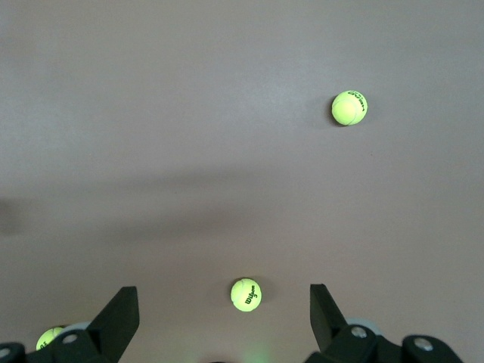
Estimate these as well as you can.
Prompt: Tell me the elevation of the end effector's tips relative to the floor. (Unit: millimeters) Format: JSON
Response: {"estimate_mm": 483}

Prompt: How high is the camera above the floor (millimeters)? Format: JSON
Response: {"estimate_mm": 633}

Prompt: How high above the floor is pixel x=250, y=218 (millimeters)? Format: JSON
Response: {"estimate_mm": 0}

